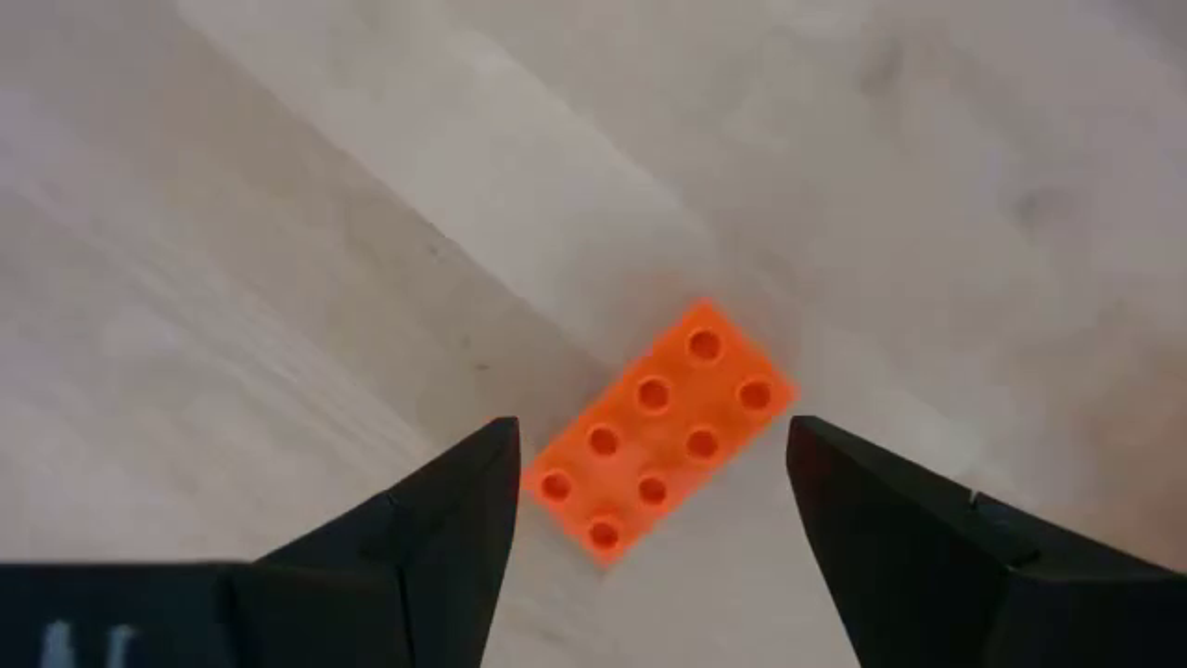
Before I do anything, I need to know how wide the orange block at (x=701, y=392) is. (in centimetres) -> I'd put it at 3.0 cm.
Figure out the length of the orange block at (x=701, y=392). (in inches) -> Estimated 2.4 in.
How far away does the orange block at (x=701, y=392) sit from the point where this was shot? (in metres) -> The camera is 0.133 m from the orange block at (x=701, y=392).
